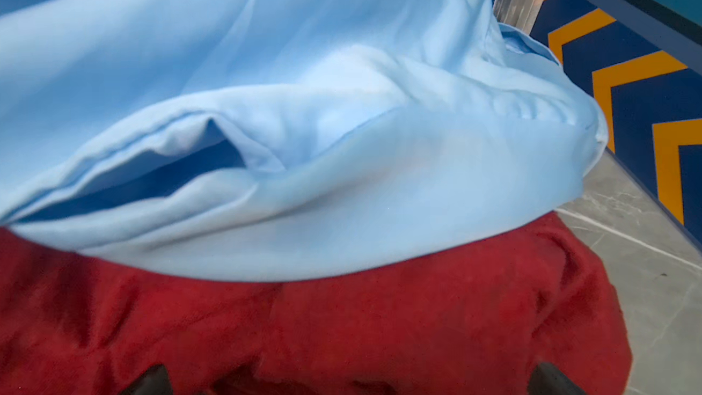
How long is a straight line from the fingertips to the matte dark red garment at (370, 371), in inches? Format: JSON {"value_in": 0.5}
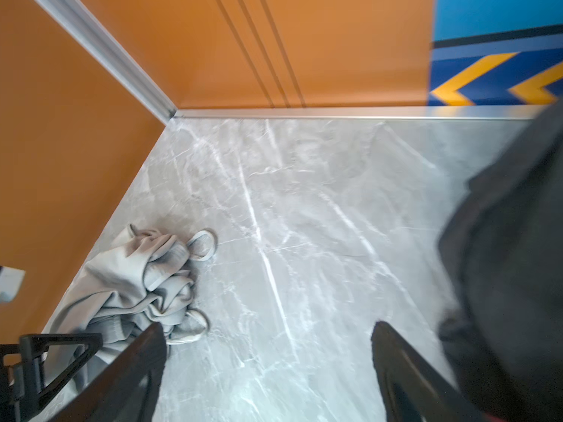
How long is a straight line from the fingertips to the dark charcoal garment at (536, 247), in inches? Format: JSON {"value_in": 8.0}
